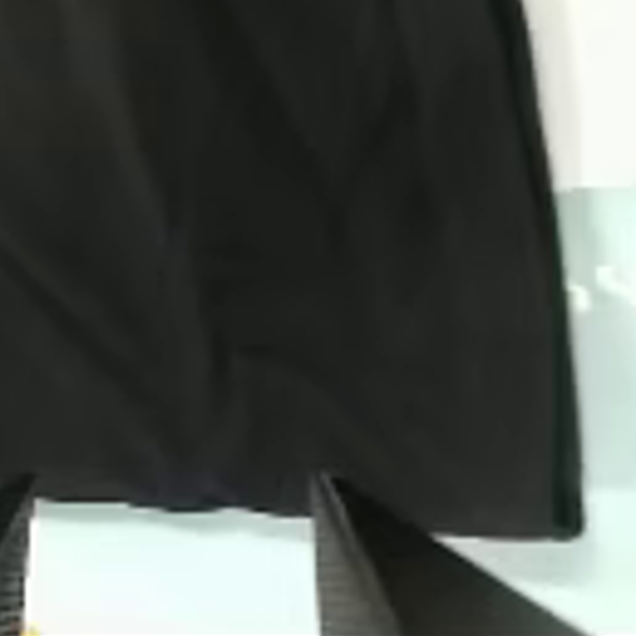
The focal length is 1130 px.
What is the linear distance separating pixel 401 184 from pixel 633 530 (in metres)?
0.08

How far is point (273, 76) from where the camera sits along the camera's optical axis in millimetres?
259

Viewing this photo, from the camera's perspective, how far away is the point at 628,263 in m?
0.22

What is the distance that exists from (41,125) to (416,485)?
0.14m

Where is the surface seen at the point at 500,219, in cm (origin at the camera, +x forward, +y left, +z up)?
(23.4, -3.6, 2.0)

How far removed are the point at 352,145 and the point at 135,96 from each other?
68 mm

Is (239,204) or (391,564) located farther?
(239,204)

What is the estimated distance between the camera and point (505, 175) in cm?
23.1

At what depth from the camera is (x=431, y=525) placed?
26.3cm

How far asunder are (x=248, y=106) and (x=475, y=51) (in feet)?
0.20

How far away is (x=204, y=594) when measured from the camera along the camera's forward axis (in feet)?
1.04

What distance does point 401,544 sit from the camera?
164 mm

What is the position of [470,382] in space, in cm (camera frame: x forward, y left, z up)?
(24.7, -3.2, -1.4)

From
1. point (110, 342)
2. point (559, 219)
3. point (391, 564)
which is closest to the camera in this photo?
point (391, 564)

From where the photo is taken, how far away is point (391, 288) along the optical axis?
9.99 inches

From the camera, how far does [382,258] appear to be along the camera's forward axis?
0.25 metres

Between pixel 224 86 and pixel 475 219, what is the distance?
72 millimetres

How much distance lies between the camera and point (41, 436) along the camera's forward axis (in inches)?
13.55

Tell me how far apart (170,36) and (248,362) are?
8.3 centimetres

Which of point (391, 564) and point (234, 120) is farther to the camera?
point (234, 120)

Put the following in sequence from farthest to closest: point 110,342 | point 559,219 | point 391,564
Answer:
point 110,342
point 559,219
point 391,564

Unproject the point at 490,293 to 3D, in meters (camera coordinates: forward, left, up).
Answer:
(0.239, -0.035, 0.005)
